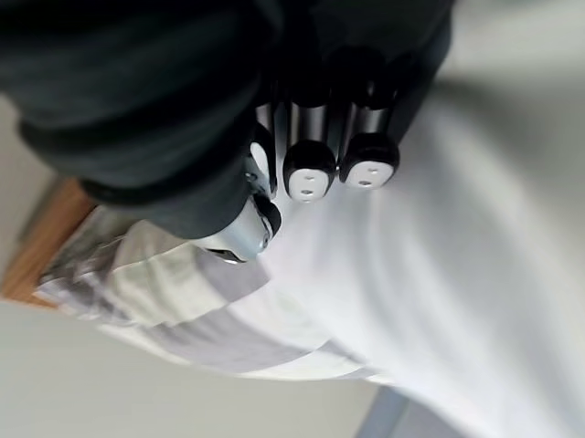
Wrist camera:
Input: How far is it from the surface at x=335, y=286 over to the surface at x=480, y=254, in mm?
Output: approx. 83 mm
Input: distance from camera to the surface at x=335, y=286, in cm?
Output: approx. 18.2 cm
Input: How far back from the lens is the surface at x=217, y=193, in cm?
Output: approx. 7.3 cm
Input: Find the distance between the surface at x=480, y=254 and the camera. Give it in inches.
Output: approx. 4.9 in
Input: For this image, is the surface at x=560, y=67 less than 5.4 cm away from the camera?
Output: no
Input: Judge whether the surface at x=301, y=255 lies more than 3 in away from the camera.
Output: yes
